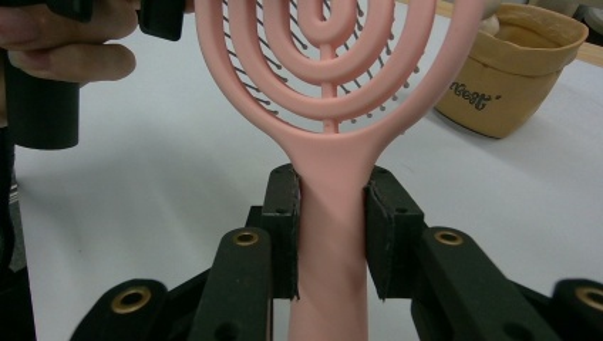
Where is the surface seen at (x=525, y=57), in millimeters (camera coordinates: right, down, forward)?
(145, -73, 198)

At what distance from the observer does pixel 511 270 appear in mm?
177

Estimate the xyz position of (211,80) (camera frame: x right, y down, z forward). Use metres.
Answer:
(-0.099, -0.099, 0.340)

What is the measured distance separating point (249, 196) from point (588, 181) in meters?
0.239

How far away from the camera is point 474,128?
0.816 ft

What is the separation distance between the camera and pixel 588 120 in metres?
0.257

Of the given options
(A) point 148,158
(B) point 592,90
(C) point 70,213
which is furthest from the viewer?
(B) point 592,90

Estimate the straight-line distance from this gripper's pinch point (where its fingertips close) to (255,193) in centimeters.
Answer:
12.4

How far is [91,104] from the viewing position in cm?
32.3

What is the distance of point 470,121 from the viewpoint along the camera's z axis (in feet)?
0.809

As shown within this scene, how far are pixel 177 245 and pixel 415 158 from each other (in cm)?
18.5

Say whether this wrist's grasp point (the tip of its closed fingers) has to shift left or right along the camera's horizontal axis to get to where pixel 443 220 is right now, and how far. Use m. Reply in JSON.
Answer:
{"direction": "right", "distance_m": 0.084}

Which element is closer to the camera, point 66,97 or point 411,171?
point 66,97

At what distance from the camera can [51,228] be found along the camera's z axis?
0.220 metres

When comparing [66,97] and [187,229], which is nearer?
[66,97]

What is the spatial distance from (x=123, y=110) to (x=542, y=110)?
0.395 m

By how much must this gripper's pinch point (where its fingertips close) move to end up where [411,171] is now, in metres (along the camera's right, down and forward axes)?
(0.075, -0.006, 0.120)

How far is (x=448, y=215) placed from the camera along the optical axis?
20.5 cm

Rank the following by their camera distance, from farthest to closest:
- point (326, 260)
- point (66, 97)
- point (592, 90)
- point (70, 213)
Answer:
point (592, 90) > point (70, 213) > point (66, 97) > point (326, 260)

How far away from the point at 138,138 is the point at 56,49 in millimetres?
165

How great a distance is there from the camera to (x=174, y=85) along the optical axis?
0.338 m

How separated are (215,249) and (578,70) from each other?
0.381m

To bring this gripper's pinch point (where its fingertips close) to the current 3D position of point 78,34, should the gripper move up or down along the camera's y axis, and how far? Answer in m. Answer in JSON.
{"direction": "up", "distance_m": 0.062}

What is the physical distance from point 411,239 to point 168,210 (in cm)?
19.4

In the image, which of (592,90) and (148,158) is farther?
(592,90)

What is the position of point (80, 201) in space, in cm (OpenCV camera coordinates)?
(-16.9, 2.4, 23.5)

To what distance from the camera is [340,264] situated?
8.8 centimetres
